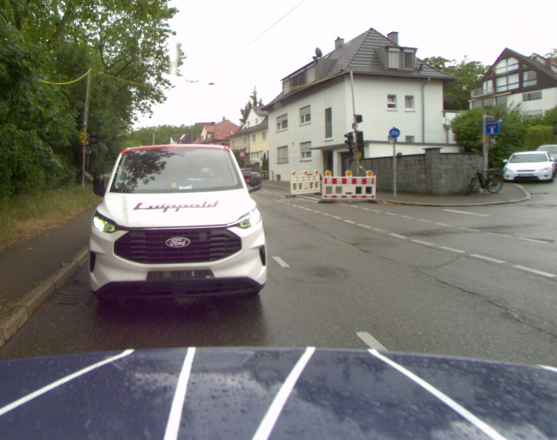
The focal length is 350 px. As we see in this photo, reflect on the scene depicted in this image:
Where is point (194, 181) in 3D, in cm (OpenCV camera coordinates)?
(-131, -58, 531)

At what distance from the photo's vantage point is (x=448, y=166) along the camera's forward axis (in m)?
16.2

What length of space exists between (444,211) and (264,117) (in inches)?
1719

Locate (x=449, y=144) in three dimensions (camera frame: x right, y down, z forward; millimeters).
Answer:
(9941, -4712, 24138)

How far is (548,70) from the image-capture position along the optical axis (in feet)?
197

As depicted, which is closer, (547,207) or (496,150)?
(547,207)

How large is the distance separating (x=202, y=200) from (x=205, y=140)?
246 ft

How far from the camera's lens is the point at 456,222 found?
37.2ft

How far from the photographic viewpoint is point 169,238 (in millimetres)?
3311

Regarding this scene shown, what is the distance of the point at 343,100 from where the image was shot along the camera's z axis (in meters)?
25.1

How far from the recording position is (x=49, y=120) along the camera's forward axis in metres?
6.22

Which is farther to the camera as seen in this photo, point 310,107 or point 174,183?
point 310,107

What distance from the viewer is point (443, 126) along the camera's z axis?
93.0 feet

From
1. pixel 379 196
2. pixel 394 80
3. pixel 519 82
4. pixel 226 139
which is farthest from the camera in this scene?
pixel 226 139

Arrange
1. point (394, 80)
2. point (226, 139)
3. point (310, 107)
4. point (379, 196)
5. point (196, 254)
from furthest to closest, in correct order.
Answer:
point (226, 139) → point (310, 107) → point (394, 80) → point (379, 196) → point (196, 254)

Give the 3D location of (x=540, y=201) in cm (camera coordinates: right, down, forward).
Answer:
(905, -81, 1544)

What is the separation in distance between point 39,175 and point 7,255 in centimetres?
501

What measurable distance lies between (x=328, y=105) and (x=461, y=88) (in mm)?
60276

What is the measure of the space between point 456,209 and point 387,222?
3926 millimetres

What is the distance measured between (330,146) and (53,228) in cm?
2002

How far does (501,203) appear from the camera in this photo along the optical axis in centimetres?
1473

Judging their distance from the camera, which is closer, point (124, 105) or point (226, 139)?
point (124, 105)

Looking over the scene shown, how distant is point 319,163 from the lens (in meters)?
28.4
